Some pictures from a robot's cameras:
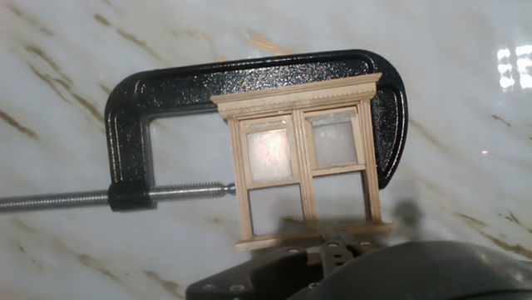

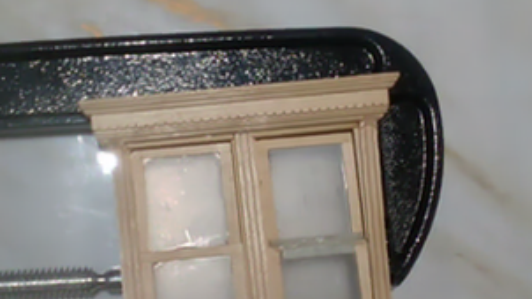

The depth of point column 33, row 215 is 41 cm.
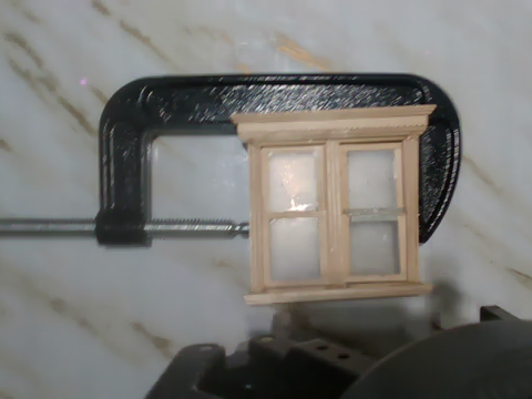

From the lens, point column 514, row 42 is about 42 cm away.
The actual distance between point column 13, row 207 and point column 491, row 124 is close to 41 cm.
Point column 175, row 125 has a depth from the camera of 42 cm.
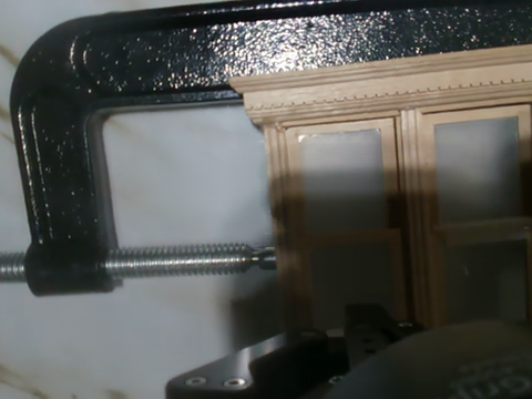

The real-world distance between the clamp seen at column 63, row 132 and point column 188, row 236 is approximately 8 cm.
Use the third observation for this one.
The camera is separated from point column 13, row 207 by 43 cm.
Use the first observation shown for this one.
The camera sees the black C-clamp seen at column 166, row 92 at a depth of 37 cm.
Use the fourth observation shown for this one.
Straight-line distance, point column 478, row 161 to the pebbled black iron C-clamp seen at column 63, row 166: 20 cm.
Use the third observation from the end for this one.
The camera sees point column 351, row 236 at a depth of 41 cm.
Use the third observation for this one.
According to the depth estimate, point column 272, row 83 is 42 cm from the camera.
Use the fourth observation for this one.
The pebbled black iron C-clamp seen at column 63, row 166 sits 25 cm from the camera.
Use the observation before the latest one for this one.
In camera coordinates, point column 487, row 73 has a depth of 42 cm.
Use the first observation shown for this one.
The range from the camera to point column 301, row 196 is 37 cm.
